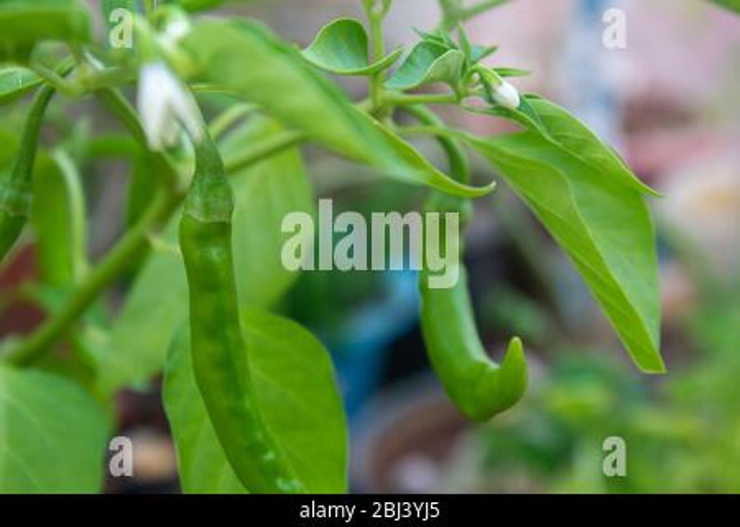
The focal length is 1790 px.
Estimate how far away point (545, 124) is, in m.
0.522
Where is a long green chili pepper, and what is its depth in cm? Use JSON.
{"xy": [226, 331], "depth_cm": 50.4}
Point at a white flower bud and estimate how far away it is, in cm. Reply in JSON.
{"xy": [166, 107], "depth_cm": 41.2}
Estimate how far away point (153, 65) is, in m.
0.412
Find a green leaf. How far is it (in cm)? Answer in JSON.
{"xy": [306, 99], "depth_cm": 39.2}
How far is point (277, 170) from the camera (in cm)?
68.4
